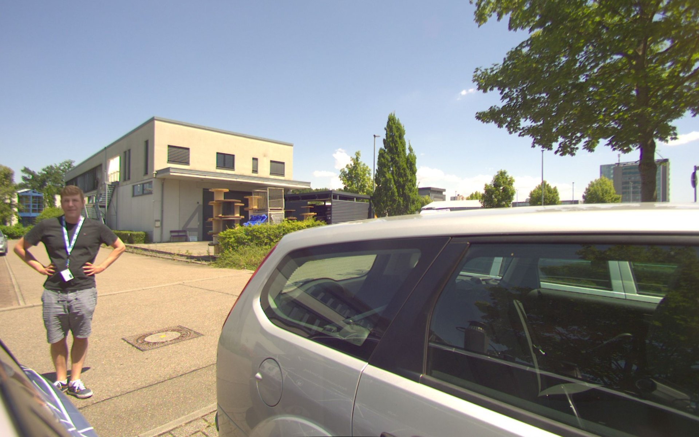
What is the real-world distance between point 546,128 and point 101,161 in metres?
44.1

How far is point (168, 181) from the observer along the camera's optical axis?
27526 millimetres

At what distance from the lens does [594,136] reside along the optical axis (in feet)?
32.0

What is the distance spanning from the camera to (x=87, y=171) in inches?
1784

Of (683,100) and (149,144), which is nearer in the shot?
(683,100)

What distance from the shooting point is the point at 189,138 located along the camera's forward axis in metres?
28.6

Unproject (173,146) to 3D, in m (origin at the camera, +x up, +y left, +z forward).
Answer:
(5.23, 13.00, 27.74)

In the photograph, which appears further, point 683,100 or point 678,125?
point 678,125

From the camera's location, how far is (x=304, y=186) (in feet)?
107

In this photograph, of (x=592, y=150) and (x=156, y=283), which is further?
(x=592, y=150)

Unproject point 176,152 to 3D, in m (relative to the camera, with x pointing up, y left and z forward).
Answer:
(4.90, 12.92, 28.03)

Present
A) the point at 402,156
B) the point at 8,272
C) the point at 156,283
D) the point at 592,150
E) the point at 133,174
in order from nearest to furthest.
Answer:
the point at 156,283
the point at 592,150
the point at 8,272
the point at 402,156
the point at 133,174

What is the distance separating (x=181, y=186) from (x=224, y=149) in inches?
187

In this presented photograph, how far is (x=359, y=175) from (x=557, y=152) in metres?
24.1

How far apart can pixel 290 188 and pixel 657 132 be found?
27.9m

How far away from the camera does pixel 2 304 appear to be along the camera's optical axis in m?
7.21

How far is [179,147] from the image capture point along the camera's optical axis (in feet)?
92.0

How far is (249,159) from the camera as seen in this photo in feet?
106

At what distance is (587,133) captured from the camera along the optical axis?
31.3ft

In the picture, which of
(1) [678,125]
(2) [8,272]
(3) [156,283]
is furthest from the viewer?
(2) [8,272]

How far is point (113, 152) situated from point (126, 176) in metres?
5.70

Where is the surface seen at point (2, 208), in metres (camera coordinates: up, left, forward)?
(0.88, 36.52, 38.79)

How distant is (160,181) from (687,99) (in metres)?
28.6
